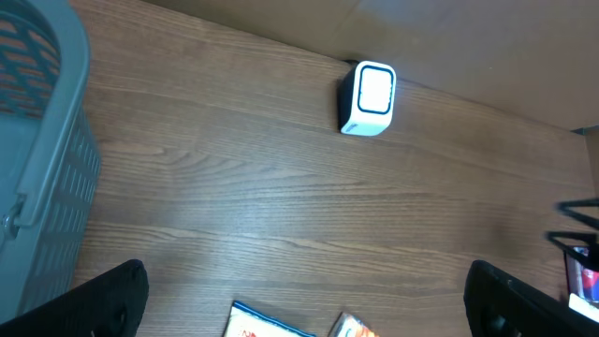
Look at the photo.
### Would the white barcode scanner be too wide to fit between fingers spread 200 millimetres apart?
No

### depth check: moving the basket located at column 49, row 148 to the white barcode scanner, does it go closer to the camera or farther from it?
Farther

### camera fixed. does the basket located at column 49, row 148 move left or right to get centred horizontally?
Right

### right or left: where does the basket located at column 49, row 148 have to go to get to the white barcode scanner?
Right

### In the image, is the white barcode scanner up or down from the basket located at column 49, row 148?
Up

